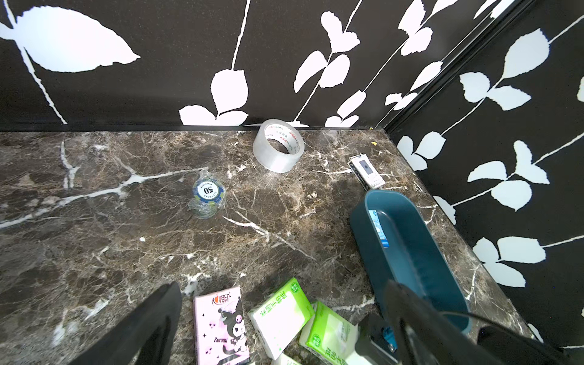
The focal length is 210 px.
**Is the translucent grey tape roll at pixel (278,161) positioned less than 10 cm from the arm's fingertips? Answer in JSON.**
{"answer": false}

